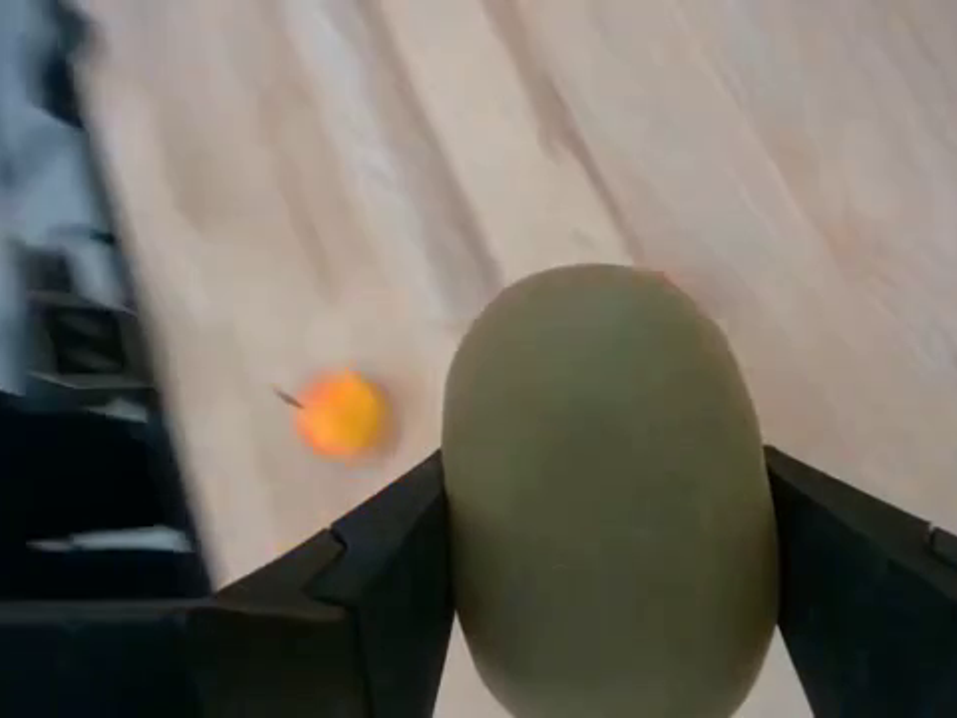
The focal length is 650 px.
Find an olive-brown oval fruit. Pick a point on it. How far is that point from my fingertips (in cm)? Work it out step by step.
Where the fingertips would meet: at (601, 473), depth ≈ 10.9 cm
Olive-brown oval fruit: at (613, 521), depth ≈ 7.8 cm
Forward = object depth - fingertip depth = 7.8 - 10.9 = -3.1 cm
Right of the fingertips ≈ -0.2 cm
Down from the fingertips ≈ 0.1 cm
Distance = √(forward² + right² + down²) = √((-3.1)² + (-0.2)² + 0.1²) = 3.1 cm
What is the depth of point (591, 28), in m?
0.213
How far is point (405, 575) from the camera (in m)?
0.072
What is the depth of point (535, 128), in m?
0.220
